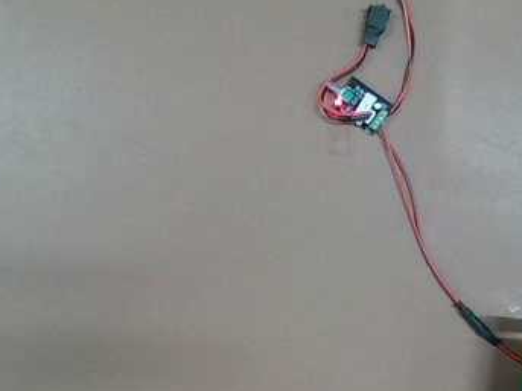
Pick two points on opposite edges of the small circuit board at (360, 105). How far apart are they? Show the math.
Physical size ≈ 5.1 cm
Endpoints: (338, 90), (382, 120)
Size in pixels = √((382 - 338)² + (120 - 90)²) = 53 px
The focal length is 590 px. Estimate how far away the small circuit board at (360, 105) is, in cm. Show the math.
Distance from the camera = focal length × physical size / size in pixels = 590 × 5.1 / 53 = 56.8 cm
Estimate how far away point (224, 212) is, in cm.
58.4
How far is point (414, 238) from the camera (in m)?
0.588
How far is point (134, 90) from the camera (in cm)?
57.0
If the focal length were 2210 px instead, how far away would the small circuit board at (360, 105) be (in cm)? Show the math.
Distance from the camera = focal length × physical size / size in pixels = 2210 × 5.1 / 53 = 212.7 cm
